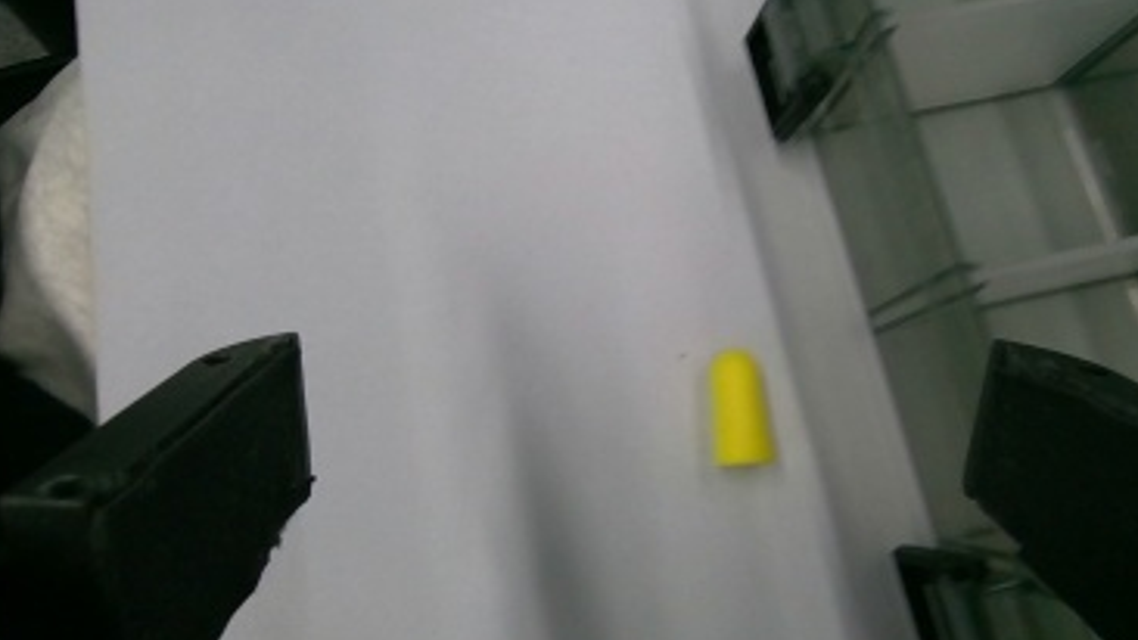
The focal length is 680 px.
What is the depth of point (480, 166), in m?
0.163
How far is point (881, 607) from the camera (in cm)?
13.9
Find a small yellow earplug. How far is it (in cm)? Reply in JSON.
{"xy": [741, 408], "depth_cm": 13.9}
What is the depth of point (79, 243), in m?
0.224
